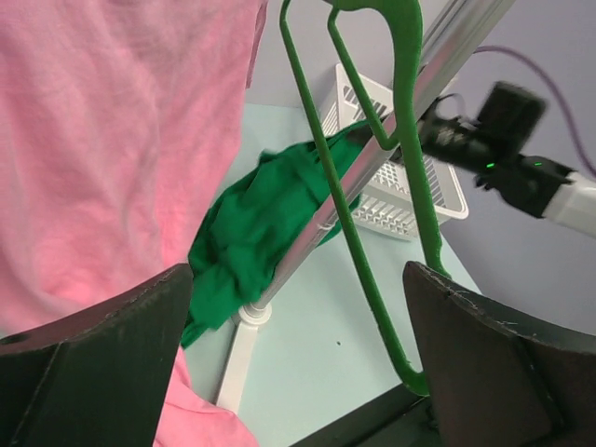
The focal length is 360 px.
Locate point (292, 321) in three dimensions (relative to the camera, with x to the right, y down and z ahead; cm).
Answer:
(-1.2, 15.9, 59.8)

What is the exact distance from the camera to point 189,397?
16.79 inches

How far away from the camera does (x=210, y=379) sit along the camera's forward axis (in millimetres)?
491

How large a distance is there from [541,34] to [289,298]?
2.556 ft

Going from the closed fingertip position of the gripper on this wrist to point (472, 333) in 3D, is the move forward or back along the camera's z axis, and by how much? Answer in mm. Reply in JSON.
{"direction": "back", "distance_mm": 60}

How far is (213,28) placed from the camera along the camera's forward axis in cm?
34.8

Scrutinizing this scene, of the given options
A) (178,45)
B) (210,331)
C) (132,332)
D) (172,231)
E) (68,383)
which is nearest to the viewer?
(68,383)

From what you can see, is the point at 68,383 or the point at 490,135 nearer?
the point at 68,383

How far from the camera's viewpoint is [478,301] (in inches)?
3.91

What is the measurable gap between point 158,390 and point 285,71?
0.875 metres

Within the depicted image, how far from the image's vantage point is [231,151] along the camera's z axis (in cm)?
46.1

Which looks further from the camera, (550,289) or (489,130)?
(550,289)

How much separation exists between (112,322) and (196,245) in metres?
0.458

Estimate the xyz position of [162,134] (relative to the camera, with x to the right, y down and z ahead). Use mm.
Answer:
(-146, -96, 383)

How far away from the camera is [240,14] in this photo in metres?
0.365

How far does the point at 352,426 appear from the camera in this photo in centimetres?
54.1

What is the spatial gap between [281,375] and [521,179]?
42.4cm

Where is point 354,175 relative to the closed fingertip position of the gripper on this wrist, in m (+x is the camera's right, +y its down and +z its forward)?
(0.051, -0.063, 0.180)

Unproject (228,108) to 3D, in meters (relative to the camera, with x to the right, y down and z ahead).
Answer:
(-0.084, -0.138, 0.427)

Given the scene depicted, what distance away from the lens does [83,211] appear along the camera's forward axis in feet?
0.998

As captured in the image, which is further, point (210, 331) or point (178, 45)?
point (210, 331)

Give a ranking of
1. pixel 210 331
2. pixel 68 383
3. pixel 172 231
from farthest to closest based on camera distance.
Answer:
pixel 210 331, pixel 172 231, pixel 68 383

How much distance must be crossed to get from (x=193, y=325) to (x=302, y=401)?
0.197 metres

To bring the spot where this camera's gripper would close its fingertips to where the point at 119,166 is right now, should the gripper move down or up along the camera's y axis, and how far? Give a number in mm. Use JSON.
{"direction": "up", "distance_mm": 70}

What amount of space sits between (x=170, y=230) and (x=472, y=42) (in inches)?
14.58

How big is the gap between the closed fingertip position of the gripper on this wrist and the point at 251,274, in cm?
34.5

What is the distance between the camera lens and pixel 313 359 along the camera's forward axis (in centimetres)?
57.7
